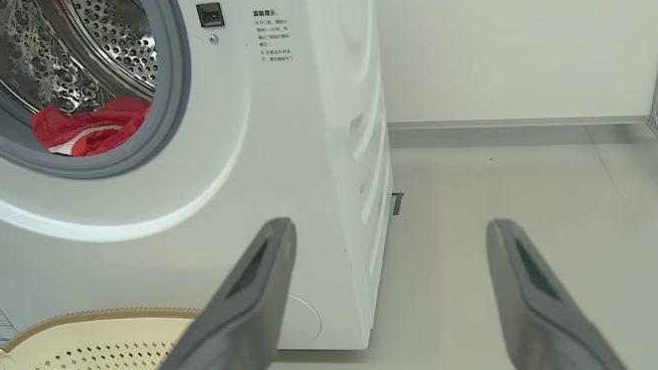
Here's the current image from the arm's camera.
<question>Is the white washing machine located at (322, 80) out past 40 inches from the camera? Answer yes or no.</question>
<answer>No</answer>
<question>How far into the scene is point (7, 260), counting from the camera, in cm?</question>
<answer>I'd say 65.5 centimetres.</answer>
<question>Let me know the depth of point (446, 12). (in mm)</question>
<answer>The camera is 984 millimetres from point (446, 12).</answer>
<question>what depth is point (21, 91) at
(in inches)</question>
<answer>Its depth is about 26.7 inches.</answer>
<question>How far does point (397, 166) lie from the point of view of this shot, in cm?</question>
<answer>Point (397, 166) sits about 114.8 centimetres away.</answer>
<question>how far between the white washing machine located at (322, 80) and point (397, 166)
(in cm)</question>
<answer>Just about 69.6 centimetres.</answer>
